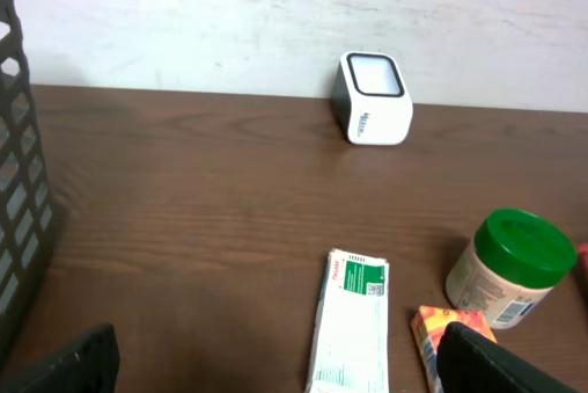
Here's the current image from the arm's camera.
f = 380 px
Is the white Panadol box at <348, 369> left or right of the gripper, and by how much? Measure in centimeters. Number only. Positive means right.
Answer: 4.9
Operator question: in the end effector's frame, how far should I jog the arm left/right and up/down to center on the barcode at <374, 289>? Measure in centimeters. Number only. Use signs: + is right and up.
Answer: 8.0, -12.3
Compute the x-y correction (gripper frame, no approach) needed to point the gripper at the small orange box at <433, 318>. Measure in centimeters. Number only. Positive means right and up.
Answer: 12.0, -12.9
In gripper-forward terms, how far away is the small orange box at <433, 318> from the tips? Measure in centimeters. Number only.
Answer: 15.1
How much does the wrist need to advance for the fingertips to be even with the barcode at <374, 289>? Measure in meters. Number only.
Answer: 0.179
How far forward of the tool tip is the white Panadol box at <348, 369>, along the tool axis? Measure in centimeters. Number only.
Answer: 11.1
